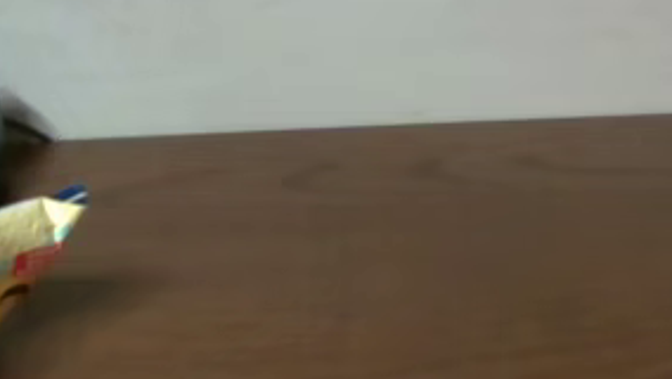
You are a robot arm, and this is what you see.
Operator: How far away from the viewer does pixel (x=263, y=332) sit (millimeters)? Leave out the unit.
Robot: 387
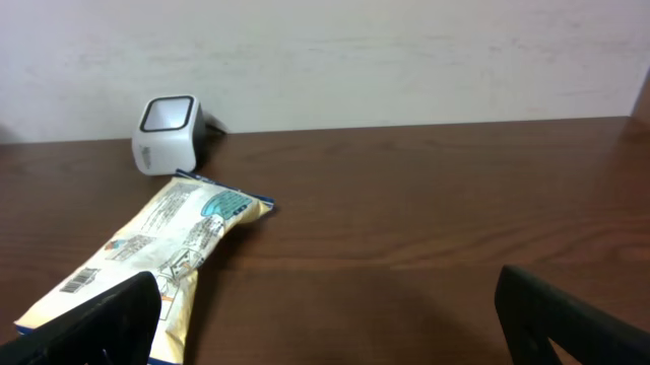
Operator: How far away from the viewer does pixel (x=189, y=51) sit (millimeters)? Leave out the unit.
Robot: 549
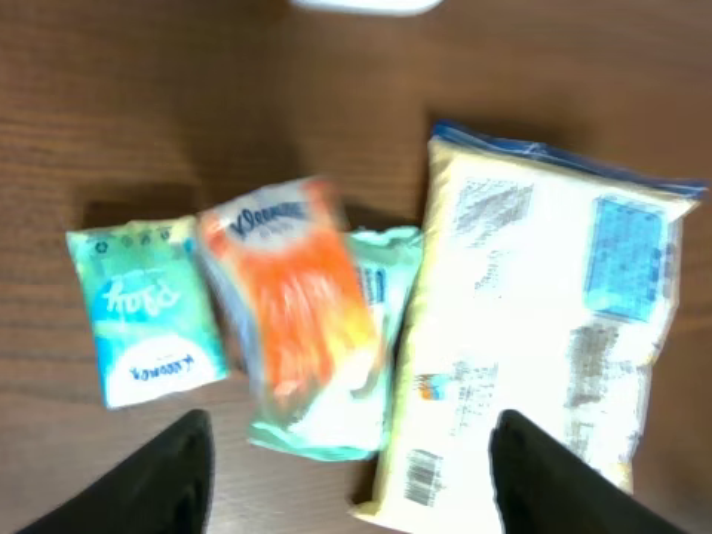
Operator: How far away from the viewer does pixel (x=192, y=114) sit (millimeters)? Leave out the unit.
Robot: 229
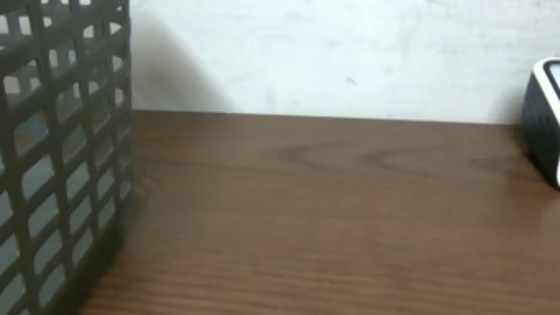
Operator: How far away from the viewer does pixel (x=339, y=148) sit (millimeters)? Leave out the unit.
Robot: 549
